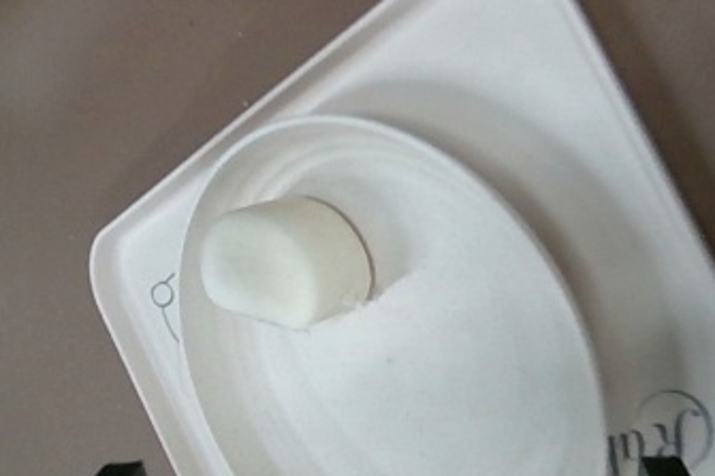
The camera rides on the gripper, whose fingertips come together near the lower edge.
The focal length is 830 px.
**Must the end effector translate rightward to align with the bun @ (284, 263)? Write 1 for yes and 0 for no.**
0

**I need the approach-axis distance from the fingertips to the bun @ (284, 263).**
Estimated 133 mm.

